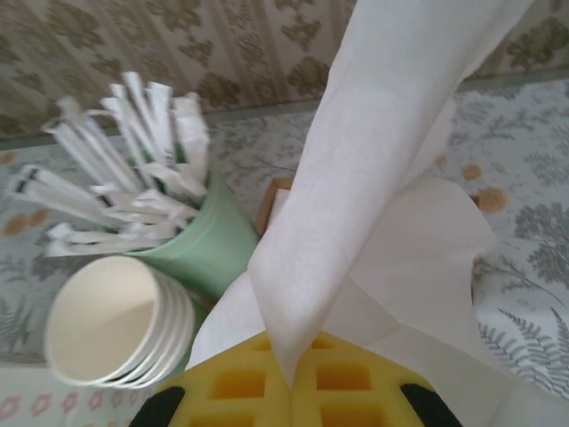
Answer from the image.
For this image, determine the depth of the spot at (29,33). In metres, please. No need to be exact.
Looks like 0.45 metres.

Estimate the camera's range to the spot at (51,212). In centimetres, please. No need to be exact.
52 centimetres from the camera.

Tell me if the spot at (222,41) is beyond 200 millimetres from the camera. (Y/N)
Y.

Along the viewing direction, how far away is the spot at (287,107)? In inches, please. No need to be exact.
Around 20 inches.

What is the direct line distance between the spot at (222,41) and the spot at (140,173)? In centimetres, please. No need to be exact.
roughly 24 centimetres

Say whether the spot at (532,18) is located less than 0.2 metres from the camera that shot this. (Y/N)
N.

